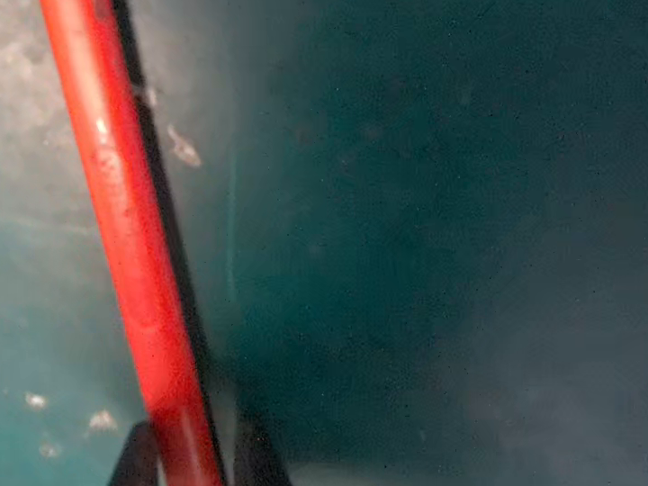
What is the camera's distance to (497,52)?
0.236ft

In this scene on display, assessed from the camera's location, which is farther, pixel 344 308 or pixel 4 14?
pixel 344 308

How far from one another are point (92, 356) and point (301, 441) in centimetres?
3.4

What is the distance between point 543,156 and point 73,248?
63 millimetres

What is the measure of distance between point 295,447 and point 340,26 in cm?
6.1

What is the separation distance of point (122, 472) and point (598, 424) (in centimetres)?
6.4

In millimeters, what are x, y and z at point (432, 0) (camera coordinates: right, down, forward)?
(12, -26, 69)

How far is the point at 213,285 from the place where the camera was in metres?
0.087

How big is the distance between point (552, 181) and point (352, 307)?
0.095 ft

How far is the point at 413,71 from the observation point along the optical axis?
7.3 cm

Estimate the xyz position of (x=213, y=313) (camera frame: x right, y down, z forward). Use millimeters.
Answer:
(-16, 9, 89)

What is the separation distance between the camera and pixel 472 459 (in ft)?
0.330

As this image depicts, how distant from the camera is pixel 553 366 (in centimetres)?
9.3

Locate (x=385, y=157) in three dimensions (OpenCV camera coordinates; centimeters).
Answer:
(0.7, -1.0, 7.8)

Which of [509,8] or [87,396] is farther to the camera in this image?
[87,396]

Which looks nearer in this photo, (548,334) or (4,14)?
(4,14)

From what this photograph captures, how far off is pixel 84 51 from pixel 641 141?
6.4cm

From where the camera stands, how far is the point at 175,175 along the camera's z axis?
7.9 cm

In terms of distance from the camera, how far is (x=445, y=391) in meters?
0.095

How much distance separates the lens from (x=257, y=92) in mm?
74

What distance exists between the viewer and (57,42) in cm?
6.4
